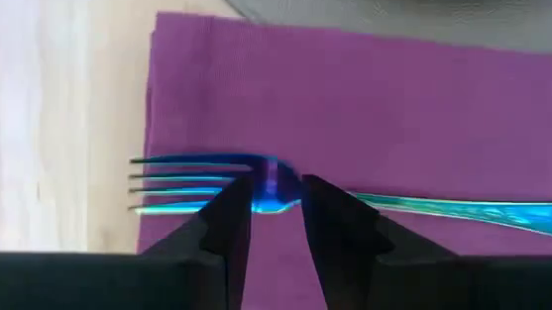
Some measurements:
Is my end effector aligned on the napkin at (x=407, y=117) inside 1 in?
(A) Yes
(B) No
B
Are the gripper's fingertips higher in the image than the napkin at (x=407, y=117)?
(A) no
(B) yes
A
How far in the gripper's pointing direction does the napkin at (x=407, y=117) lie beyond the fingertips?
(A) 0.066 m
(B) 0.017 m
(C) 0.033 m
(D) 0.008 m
C
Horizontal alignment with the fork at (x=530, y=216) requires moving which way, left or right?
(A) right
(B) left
A
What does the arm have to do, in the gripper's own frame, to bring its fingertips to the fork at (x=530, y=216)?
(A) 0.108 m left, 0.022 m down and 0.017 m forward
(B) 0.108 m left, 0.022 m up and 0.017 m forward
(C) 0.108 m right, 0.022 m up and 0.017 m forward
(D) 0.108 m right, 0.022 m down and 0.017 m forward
D
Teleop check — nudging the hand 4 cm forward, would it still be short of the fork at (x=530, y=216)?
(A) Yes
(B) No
B
